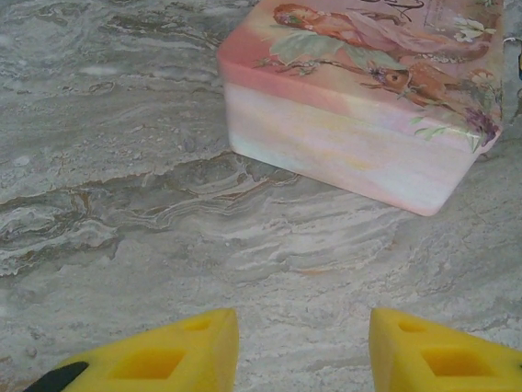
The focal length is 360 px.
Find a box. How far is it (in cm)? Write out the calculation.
Location: (362, 76)
Edge pixels: (225, 93), (501, 93)
Size in the image = 501 - 225 = 276 px
Real size ≈ 17.4 cm
Depth = focal length * real size / size in the image = 360 * 17.4 / 276 = 22.7 cm
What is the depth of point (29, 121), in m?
0.29
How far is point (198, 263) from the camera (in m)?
0.23
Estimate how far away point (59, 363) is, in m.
0.19
